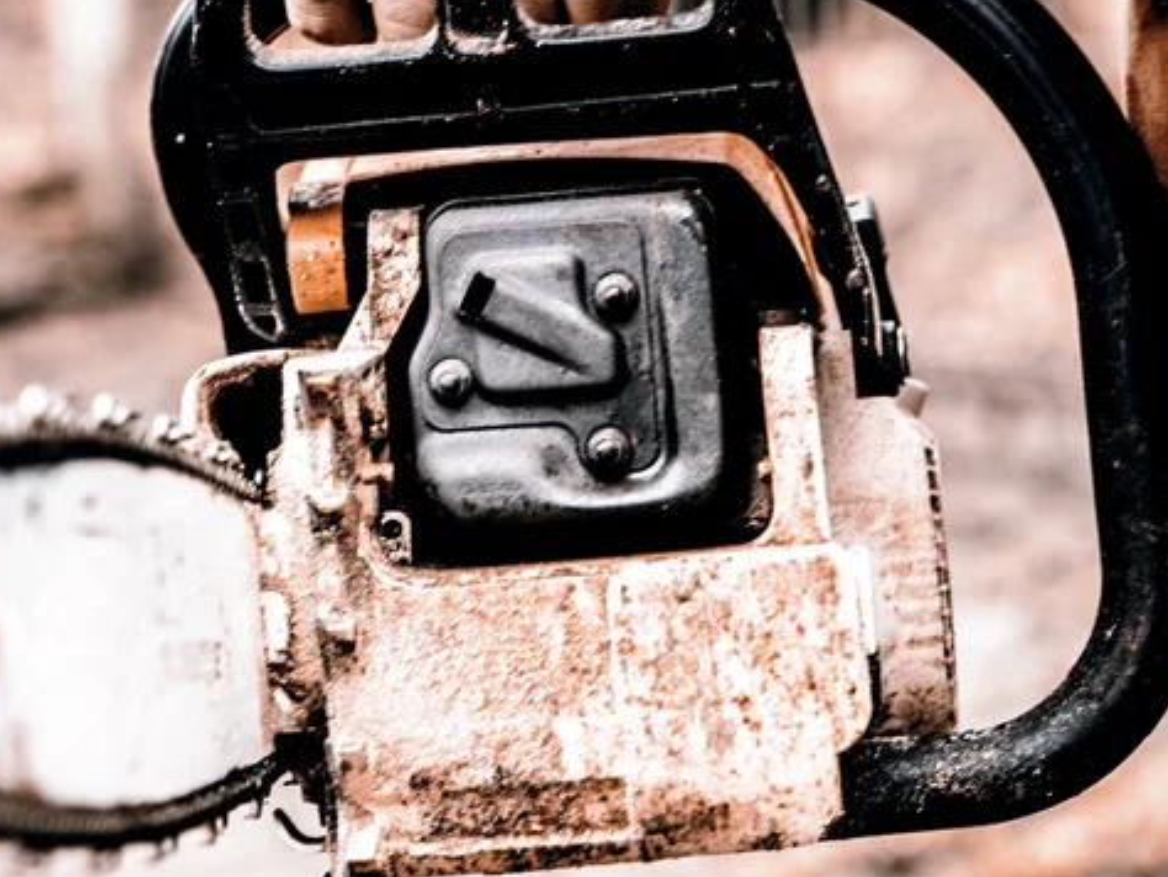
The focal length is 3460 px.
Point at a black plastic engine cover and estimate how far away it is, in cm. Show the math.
Location: (570, 365)
Opposite edges: (550, 550), (587, 198)
Apparent size = √((587 - 550)² + (550 - 198)²) = 354 px
Physical size ≈ 8.5 cm
Depth = focal length × physical size / apparent size = 3460 × 8.5 / 354 = 83.1 cm
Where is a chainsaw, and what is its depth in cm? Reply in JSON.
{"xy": [533, 417], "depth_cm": 83.2}
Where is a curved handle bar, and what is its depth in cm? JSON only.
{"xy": [1105, 326], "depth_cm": 83.7}
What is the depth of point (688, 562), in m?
0.81
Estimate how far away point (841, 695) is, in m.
0.81
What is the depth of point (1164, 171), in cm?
86.2
